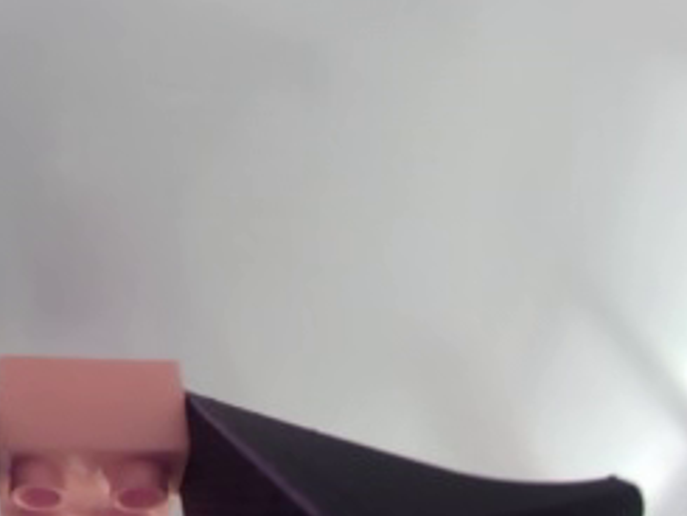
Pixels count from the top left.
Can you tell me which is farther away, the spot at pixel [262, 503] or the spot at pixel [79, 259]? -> The spot at pixel [79, 259].
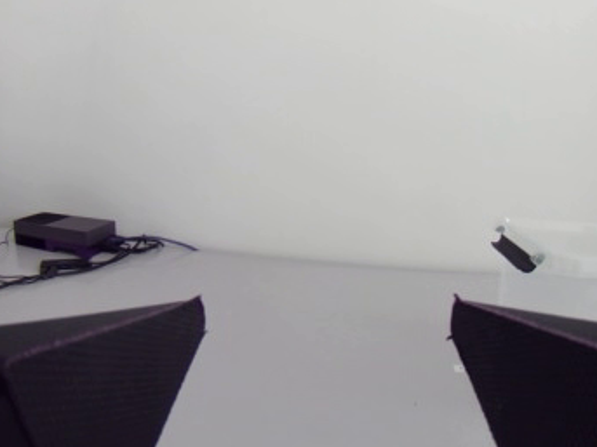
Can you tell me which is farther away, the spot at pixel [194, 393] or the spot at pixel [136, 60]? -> The spot at pixel [136, 60].
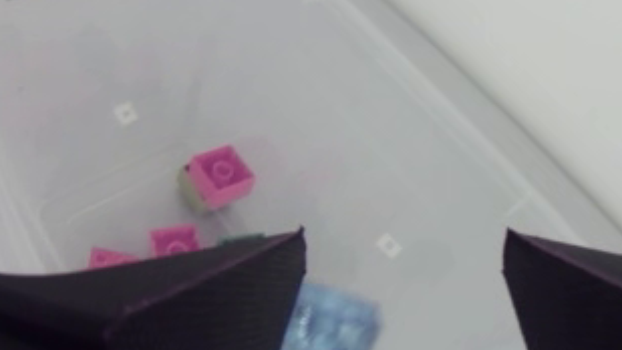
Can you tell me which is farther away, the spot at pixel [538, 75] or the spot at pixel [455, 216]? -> The spot at pixel [538, 75].
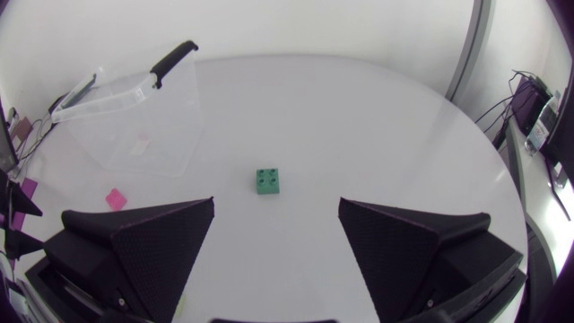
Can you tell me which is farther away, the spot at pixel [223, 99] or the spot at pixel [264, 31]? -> The spot at pixel [264, 31].
